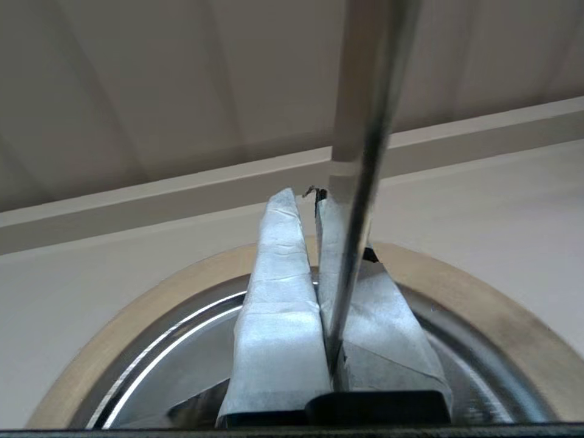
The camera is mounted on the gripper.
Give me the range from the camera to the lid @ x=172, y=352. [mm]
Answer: ~211 millimeters.
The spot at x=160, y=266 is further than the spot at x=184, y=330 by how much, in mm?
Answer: ~33 millimeters.
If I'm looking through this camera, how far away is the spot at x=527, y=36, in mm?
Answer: ~252 millimeters.
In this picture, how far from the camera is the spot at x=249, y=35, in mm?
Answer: ~218 millimeters.
